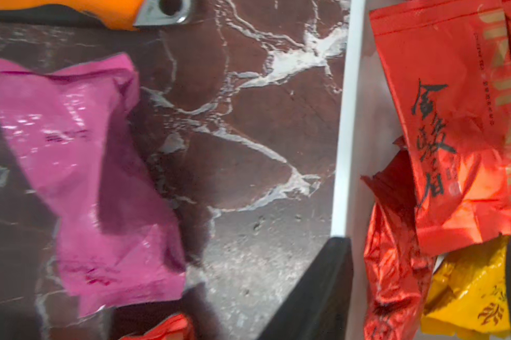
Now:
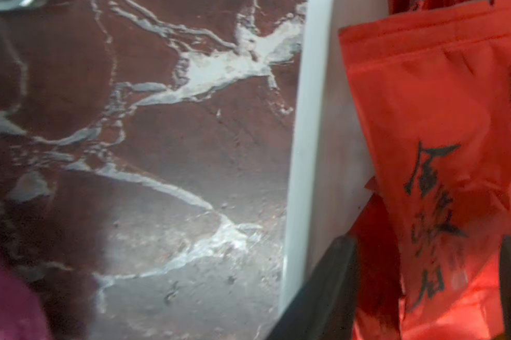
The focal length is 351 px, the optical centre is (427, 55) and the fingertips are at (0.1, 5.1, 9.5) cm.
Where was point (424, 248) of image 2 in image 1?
[426, 156]
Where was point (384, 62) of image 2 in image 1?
[397, 31]
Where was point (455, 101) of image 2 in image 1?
[440, 55]
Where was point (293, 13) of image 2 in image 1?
[341, 21]
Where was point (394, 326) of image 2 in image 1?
[411, 226]
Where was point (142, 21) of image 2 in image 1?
[245, 31]
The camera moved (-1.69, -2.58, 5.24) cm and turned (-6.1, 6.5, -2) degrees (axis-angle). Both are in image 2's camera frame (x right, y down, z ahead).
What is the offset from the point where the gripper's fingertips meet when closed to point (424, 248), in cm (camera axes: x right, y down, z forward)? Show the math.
Match in image 1: (426, 156)
Lens distortion: small
Corrected for the turn = (426, 156) rotated by (6.1, -6.5, 2) degrees = (384, 116)
Shift in y = 116 - 248 = -132 px
Pixels from centre = 116 - 55 = 61 px
Depth = (focal length * move down - pixels from centre * move ahead) / shift = (351 * (-2.58) - 61 * 5.24) / (-132) = (-905.58 - 319.64) / (-132) = -1225.22 / (-132) = 9.3 cm
Right of the camera ≈ -0.1 cm
Down from the camera ≈ 4.8 cm
From the fingertips = (right, down, depth) - fingertips = (-0.1, 4.8, 9.3) - (0.1, 5.1, 9.5) = (-0.2, -0.3, -0.2) cm
Between the fingers? yes
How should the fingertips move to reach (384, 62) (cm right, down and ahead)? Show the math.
Match in image 1: (397, 31)
Lens distortion: small
Corrected for the turn = (397, 31) rotated by (6.1, -6.5, 2) degrees = (357, -9)
Shift in y = -9 - 62 = -71 px
Pixels from centre = -9 - 55 = -64 px
Depth = (focal length * move down - pixels from centre * move ahead) / shift = (351 * (-2.58) - (-64) * 5.24) / (-71) = (-905.58 - (-335.36)) / (-71) = -570.22 / (-71) = 8.0 cm
Right of the camera = (x - centre x) * depth / focal length = (384 - 427) * 8.0 / 351 = -1.0 cm
Down from the camera = (y - centre y) * depth / focal length = (62 - 55) * 8.0 / 351 = 0.2 cm
From the fingertips = (right, down, depth) - fingertips = (-1.0, 0.2, 8.0) - (0.1, 5.1, 9.5) = (-1.1, -4.9, -1.5) cm
Between the fingers? no
